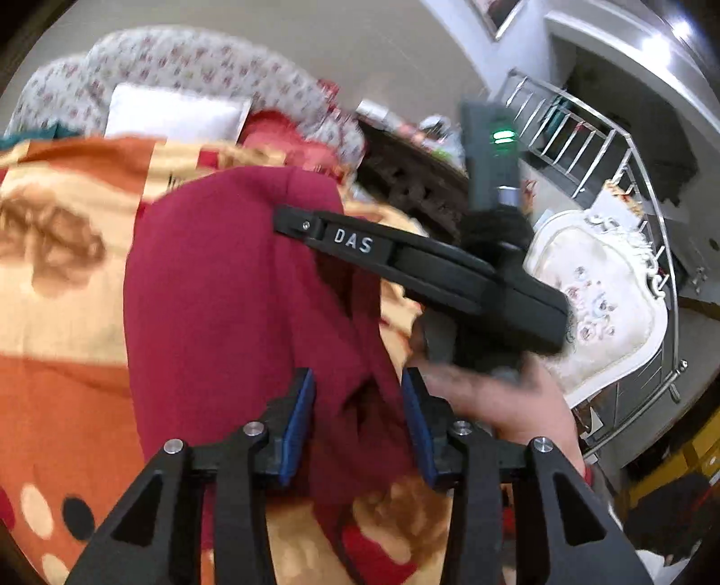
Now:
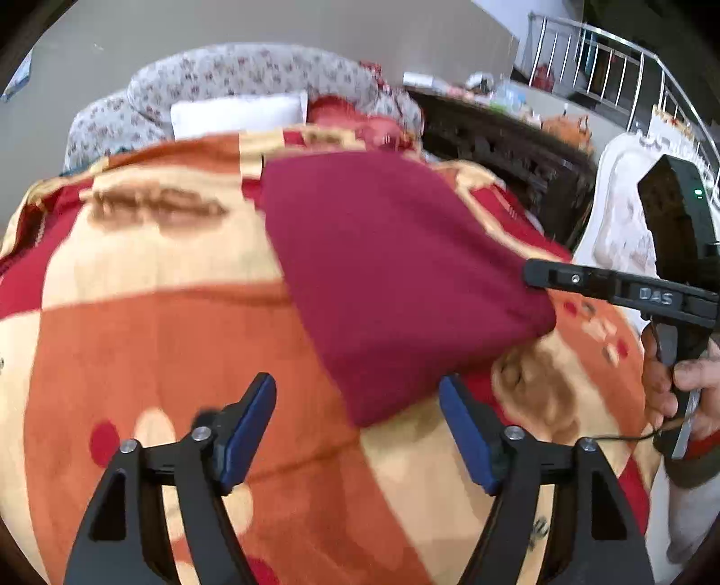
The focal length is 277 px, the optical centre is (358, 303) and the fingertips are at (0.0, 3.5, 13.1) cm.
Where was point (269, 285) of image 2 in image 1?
[121, 372]
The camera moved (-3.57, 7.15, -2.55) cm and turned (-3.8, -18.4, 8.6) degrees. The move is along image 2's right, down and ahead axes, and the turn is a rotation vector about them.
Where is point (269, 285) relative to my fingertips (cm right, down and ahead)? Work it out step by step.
Same point in image 1: (121, 372)
Lens distortion: too large to triangulate
Depth by eye ≈ 21.1 cm
Right of the camera ≈ -7.0 cm
Down from the camera ≈ -1.4 cm
Offset = (right, down, depth) − fingertips = (-7.0, -1.4, 21.1) − (0.0, 3.5, 13.1) = (-7.0, -4.9, 8.0) cm
Between the fingers? no
